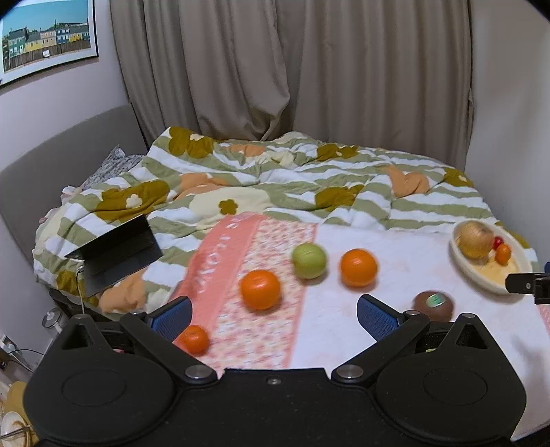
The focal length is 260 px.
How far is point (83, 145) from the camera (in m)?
1.008
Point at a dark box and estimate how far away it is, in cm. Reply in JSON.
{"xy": [116, 254], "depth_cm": 74.9}
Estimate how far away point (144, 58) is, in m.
1.158
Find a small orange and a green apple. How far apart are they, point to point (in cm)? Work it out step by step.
Small orange: pixel (194, 339), depth ≈ 28.7 cm
Green apple: pixel (308, 261), depth ≈ 36.2 cm
Offset in the image plane ≈ 17.3 cm
Depth offset = 36.2 - 28.7 = 7.5 cm
Total distance = sqrt(offset in the image plane^2 + depth offset^2) = sqrt(17.3^2 + 7.5^2) = 18.9 cm
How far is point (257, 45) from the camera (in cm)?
105.8
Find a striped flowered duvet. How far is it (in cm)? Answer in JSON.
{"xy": [309, 192], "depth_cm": 92.2}
